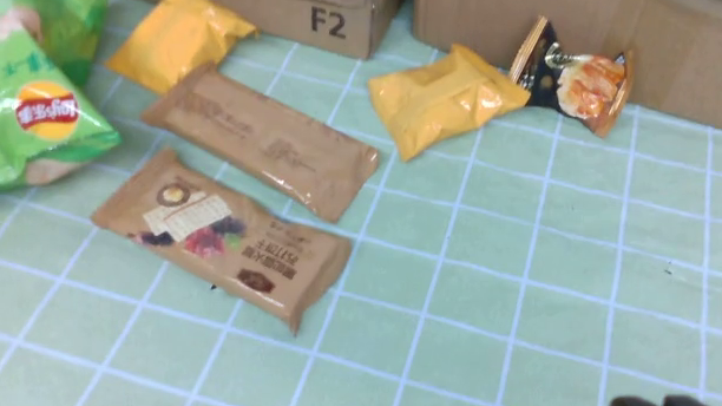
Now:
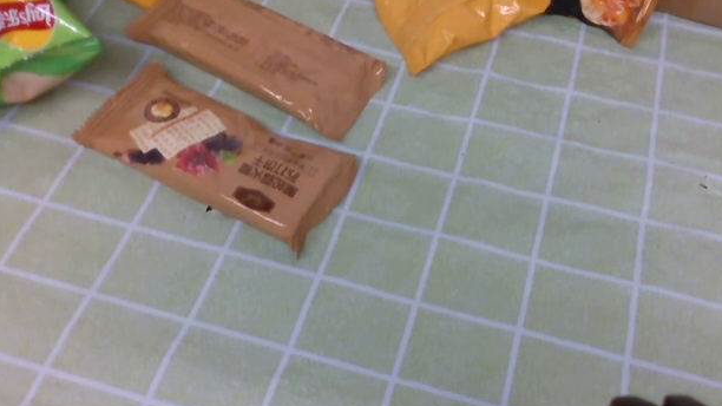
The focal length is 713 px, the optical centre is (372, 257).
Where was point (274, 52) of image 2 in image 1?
[276, 140]
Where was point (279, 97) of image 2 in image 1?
[280, 182]
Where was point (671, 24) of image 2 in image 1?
[642, 115]
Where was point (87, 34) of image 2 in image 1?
[109, 128]
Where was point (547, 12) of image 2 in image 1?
[528, 105]
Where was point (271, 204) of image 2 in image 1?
[272, 286]
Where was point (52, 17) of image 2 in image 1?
[76, 111]
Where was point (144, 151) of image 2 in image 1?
[156, 234]
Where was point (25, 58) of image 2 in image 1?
[50, 148]
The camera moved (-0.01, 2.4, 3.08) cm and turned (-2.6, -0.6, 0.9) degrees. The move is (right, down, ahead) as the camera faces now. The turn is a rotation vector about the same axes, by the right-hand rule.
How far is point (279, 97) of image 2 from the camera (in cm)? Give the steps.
In image 1: (280, 182)
Lens distortion: small
With the camera's turn undone = (280, 182) rotated by (2.6, 0.6, -0.9) degrees = (286, 151)
Shift in y = 151 − 97 = 54 px
Pixels from centre = 151 − 257 = -106 px
Depth = (focal length × move down − pixels from centre × move ahead) ÷ shift = (713 × 2.4 − (-106) × 3.08) ÷ 54 = (1711.2 − (-326.48)) ÷ 54 = 2037.68 ÷ 54 = 37.7 cm
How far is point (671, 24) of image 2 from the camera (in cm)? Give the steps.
In image 1: (642, 115)
Lens distortion: small
With the camera's turn undone = (642, 115) rotated by (2.6, 0.6, -0.9) degrees = (651, 76)
Shift in y = 76 − 24 = 52 px
Pixels from centre = 76 − 257 = -181 px
Depth = (focal length × move down − pixels from centre × move ahead) ÷ shift = (713 × 2.4 − (-181) × 3.08) ÷ 52 = (1711.2 − (-557.48)) ÷ 52 = 2268.68 ÷ 52 = 43.6 cm
